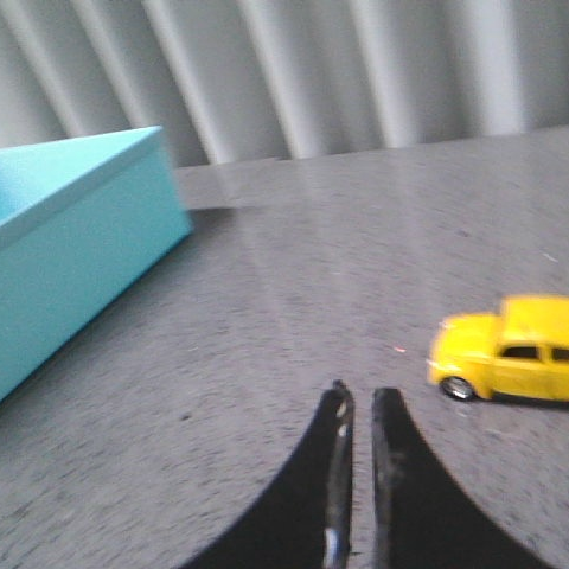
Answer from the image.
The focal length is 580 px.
Up or down in the image: which way must the yellow beetle move to reach the blue box located at [74, 216]?
1. up
2. down
=> 1.
To end up at the blue box located at [74, 216], should the yellow beetle be nudged left or right?
1. right
2. left
=> 2.
With respect to the camera, is the yellow beetle moved farther or closer when it's brought to the blue box located at [74, 216]?
1. closer
2. farther
=> 2.
